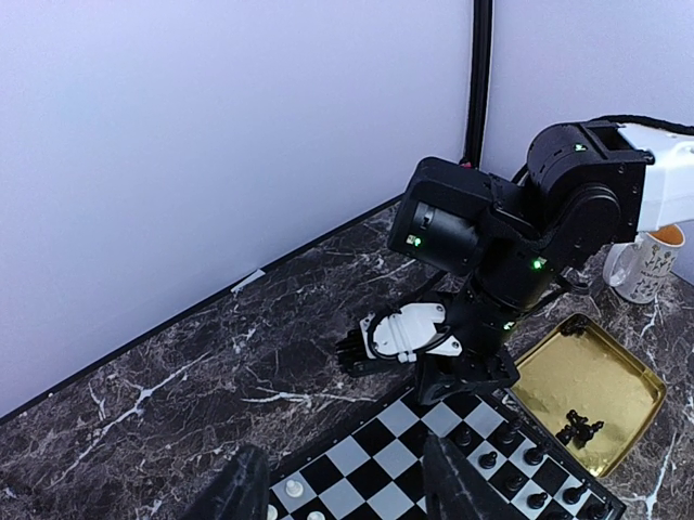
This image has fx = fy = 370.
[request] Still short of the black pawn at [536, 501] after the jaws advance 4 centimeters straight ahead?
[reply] yes
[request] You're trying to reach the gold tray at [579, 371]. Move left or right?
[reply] Right, that's it.
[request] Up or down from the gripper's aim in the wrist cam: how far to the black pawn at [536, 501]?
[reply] Move 21.9 centimeters down.
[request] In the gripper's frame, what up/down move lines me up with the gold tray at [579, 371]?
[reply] You'd move 18.8 centimeters down.
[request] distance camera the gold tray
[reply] I'd estimate 37.6 centimeters.
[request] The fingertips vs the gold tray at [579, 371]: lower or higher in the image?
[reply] The fingertips are lower in the image.
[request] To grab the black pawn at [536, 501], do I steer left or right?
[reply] Right, judging by the image.
